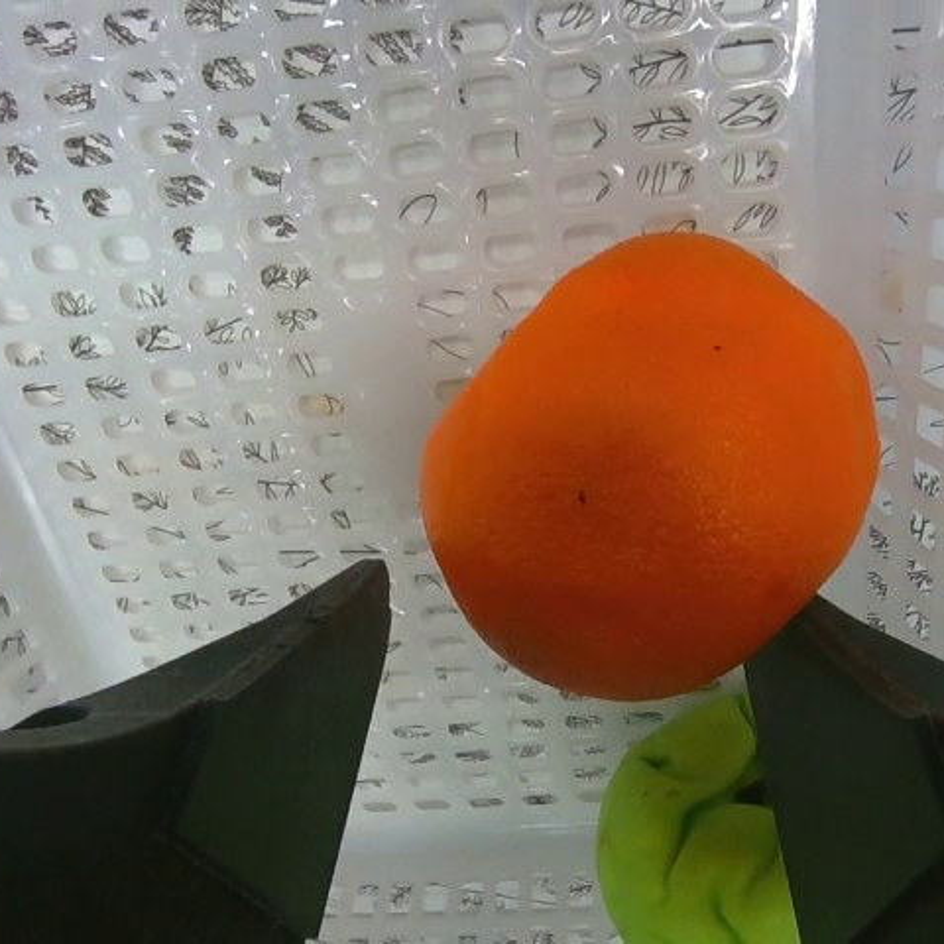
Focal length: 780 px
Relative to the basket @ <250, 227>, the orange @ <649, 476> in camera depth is closer.
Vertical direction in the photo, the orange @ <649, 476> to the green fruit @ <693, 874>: down.
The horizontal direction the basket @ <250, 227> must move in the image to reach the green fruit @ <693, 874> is right.
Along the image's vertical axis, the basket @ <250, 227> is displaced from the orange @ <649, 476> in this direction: up.
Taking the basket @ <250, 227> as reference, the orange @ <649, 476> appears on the right side in the photo.
